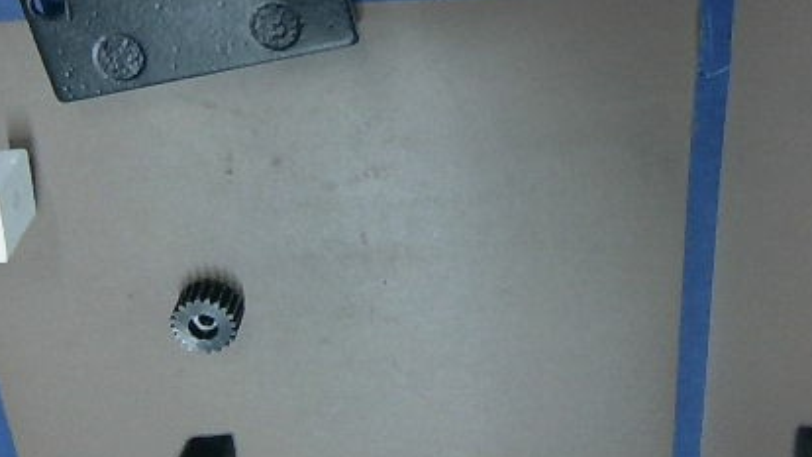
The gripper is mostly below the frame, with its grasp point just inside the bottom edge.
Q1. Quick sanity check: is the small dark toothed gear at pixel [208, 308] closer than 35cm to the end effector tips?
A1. yes

